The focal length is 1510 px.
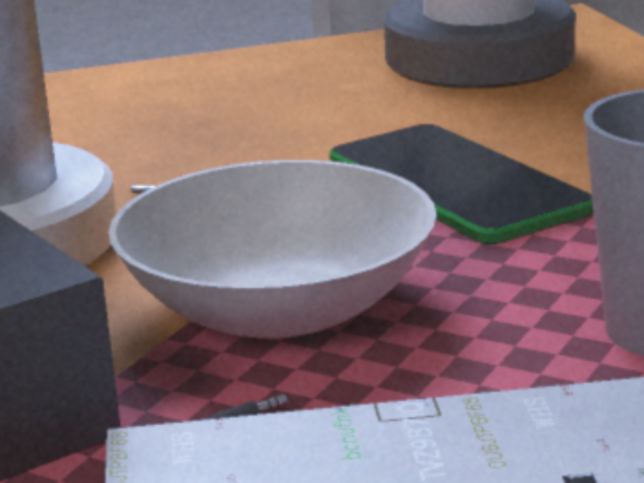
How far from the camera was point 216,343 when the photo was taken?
0.65m

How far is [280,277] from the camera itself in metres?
0.70

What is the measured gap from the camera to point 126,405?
0.60m

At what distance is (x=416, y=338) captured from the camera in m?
0.65

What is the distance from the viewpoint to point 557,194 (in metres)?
0.76

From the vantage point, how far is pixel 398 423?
552mm

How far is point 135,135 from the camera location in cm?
90.6

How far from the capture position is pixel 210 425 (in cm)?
55.7

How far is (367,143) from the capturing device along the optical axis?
847mm
